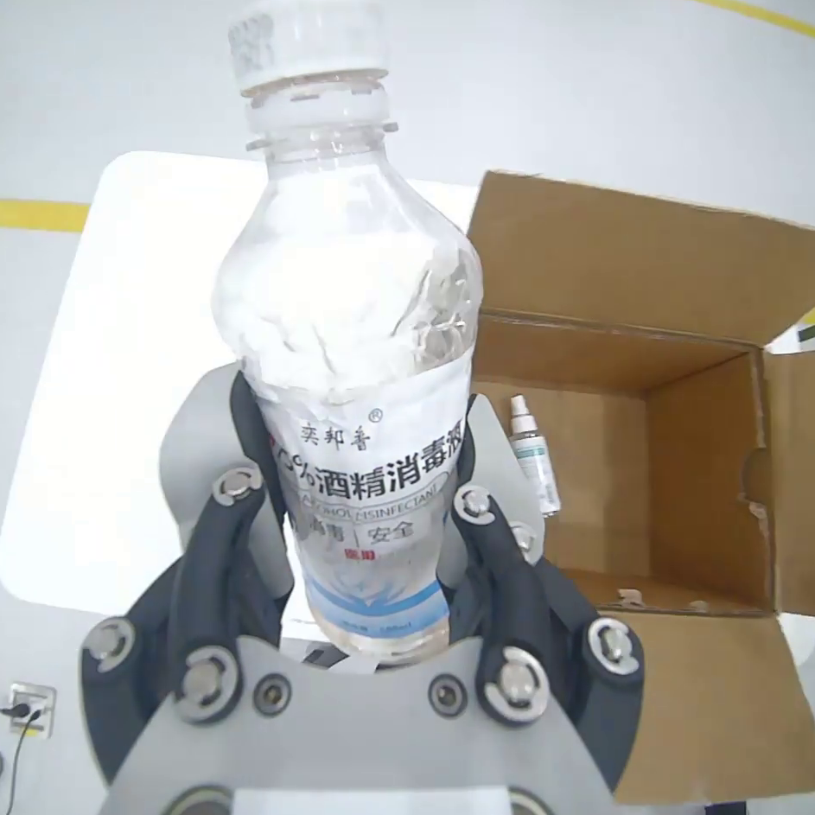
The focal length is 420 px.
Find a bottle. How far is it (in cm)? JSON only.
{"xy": [347, 294], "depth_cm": 8.0}
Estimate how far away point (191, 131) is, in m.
1.280
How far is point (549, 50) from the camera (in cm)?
143.7
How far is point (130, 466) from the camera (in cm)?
47.6
